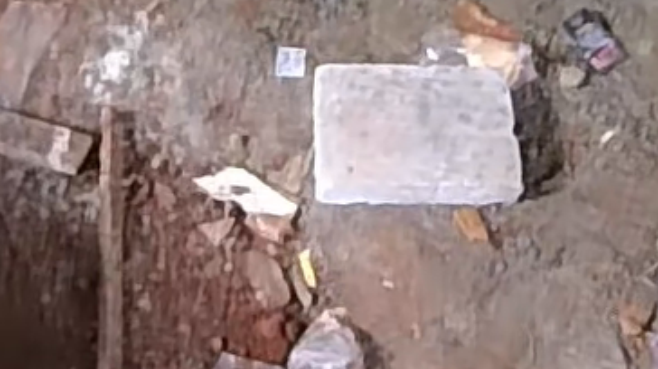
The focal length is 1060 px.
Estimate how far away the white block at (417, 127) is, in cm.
157.0
